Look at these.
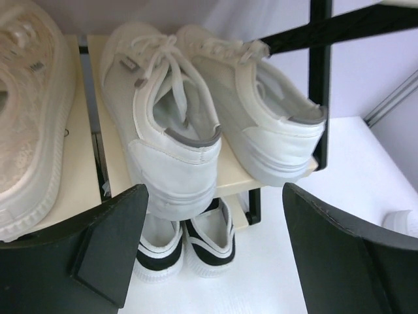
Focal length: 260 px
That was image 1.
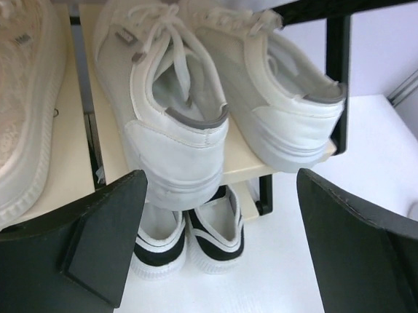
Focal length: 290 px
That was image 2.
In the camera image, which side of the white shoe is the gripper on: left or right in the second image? Right
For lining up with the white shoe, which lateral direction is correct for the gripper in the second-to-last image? Left
